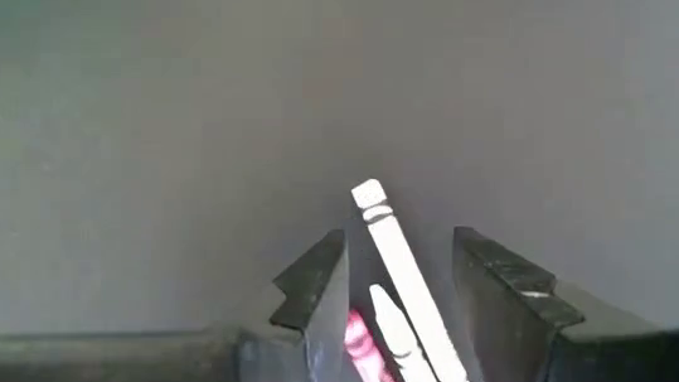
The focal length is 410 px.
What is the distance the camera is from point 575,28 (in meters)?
0.135

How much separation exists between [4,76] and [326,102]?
0.105 m

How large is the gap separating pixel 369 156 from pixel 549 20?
78mm

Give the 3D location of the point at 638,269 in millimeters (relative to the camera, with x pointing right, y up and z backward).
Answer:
(101, -26, -132)

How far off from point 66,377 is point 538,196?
133mm

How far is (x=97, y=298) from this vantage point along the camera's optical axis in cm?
13.7

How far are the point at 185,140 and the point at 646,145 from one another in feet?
0.509

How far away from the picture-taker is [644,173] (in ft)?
0.437

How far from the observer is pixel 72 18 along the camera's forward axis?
13.8cm

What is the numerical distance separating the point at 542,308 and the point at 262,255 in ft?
0.301

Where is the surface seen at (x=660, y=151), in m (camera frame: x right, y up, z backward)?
(0.110, 0.013, -0.133)

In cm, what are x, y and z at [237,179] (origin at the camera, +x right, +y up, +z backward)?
(-3.3, 0.4, -13.6)

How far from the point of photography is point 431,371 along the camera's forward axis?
134mm

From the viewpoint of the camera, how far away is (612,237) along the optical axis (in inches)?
5.23

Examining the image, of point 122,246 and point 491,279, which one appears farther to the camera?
point 122,246

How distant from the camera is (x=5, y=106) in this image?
0.138 metres

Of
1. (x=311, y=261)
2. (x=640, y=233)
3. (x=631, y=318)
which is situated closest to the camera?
(x=631, y=318)

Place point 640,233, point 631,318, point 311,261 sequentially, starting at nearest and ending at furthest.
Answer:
point 631,318
point 311,261
point 640,233

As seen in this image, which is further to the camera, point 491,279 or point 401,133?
point 401,133

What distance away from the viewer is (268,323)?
62mm

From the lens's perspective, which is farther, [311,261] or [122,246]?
[122,246]

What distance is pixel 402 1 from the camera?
136 mm

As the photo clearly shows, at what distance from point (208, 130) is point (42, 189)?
0.187ft
